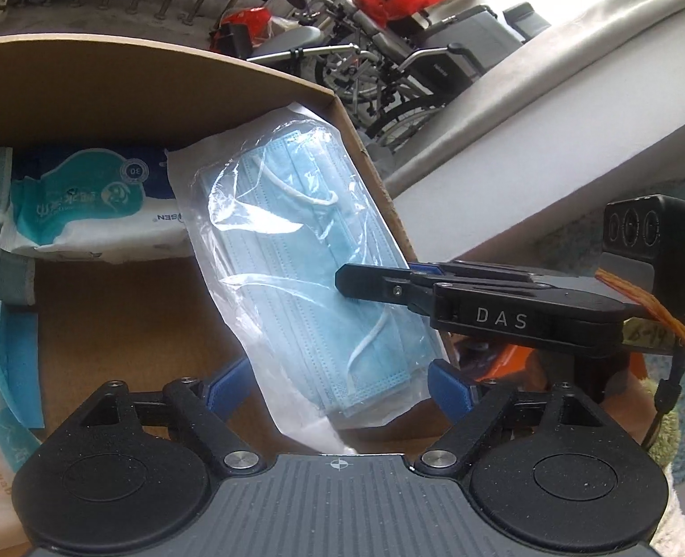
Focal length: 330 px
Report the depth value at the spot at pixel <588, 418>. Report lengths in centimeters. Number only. 6.7
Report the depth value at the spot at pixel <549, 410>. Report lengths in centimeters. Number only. 7.3
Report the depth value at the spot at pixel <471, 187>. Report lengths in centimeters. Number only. 85.9
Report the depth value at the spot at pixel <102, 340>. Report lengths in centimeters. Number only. 15.3
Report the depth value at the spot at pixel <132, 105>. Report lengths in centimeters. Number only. 15.6
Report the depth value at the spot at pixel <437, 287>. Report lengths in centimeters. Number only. 12.8
